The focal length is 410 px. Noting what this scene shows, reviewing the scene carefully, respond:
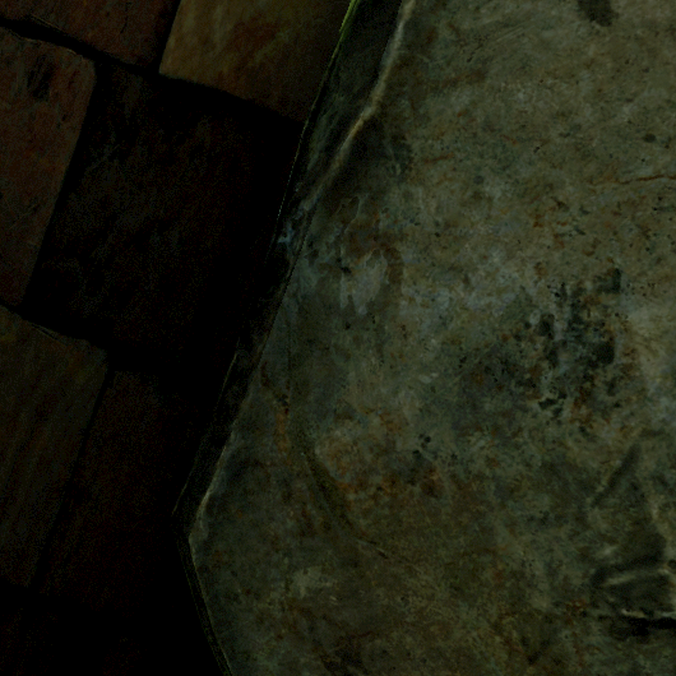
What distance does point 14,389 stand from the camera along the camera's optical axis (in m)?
1.87

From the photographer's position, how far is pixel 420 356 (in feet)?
3.35

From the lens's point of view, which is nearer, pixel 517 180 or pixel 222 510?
pixel 517 180

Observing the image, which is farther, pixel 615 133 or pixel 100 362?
pixel 100 362

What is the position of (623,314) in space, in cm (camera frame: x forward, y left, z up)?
(87, -63, 5)

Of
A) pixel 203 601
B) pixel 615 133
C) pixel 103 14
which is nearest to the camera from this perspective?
pixel 615 133

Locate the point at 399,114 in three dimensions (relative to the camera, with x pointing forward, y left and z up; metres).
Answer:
(1.03, -0.16, 0.56)

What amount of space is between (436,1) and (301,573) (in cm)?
152

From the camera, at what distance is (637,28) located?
89cm

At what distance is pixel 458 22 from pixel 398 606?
58.3 inches

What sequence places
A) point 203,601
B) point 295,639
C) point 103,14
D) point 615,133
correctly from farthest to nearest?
point 103,14
point 203,601
point 295,639
point 615,133

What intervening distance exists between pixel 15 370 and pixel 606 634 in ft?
7.55

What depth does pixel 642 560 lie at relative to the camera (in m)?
0.86

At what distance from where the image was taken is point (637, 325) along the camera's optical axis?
0.87 metres

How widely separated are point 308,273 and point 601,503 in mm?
906

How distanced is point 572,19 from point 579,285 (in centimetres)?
62

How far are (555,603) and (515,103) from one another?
119 centimetres

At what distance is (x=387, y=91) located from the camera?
103cm

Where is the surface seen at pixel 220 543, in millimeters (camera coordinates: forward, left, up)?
(1176, 331, -587)

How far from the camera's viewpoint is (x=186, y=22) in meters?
1.72

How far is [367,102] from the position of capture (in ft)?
3.40

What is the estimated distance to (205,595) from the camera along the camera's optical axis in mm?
1178

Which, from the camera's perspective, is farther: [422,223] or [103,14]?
[103,14]
